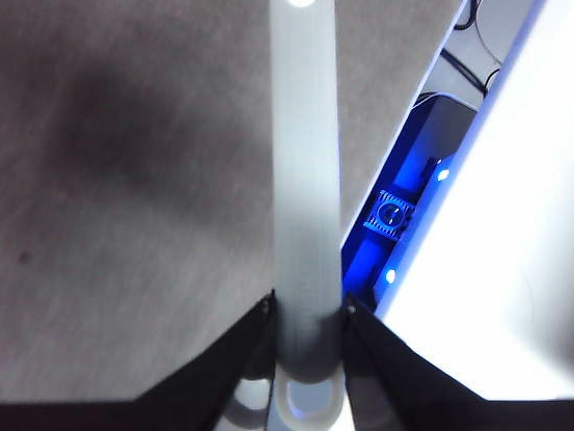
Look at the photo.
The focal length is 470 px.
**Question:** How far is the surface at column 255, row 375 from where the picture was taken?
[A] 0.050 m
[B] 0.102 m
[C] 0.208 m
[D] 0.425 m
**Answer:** [B]

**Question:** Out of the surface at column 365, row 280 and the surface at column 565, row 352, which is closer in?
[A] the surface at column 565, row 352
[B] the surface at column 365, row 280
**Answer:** [A]

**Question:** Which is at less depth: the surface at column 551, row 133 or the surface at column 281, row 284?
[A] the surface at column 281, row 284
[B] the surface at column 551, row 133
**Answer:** [A]

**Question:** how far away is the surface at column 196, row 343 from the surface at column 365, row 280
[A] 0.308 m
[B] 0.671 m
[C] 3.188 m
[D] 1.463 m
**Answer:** [B]

